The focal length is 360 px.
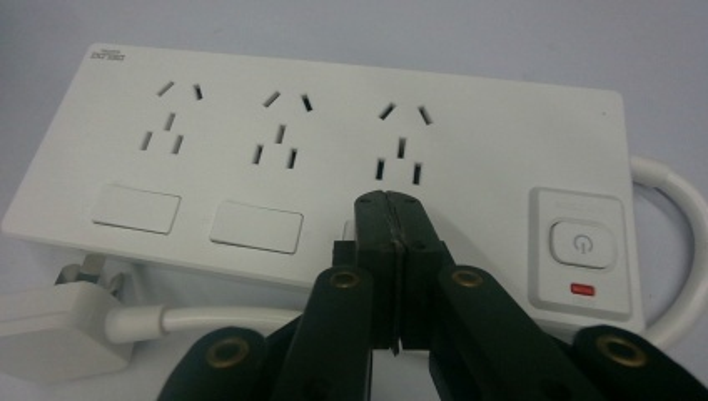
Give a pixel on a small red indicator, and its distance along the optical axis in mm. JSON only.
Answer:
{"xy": [583, 291], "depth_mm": 105}

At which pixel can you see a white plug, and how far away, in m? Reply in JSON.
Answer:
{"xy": [54, 329], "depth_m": 0.102}

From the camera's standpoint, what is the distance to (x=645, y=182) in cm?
13.4

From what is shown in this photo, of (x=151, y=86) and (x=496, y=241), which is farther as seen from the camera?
(x=151, y=86)

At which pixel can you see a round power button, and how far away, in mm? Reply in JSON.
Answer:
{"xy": [581, 243], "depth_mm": 110}

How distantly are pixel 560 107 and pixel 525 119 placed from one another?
0.045ft

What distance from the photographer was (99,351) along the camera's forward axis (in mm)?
113

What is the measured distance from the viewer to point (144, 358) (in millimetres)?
131

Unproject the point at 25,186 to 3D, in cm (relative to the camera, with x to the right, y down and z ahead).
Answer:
(-12.0, -0.5, 13.2)

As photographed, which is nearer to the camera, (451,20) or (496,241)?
(496,241)

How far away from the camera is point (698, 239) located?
0.417 ft

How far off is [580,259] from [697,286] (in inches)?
2.01

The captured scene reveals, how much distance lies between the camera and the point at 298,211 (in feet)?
0.399

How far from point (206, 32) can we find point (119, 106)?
0.216 feet

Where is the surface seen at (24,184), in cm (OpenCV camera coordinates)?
(-12.1, -0.6, 13.3)

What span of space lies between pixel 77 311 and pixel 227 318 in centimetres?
4.3

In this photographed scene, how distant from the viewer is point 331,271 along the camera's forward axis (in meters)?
0.071

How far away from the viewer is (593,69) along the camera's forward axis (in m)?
0.161

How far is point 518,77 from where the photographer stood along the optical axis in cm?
16.2

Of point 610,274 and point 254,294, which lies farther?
point 254,294
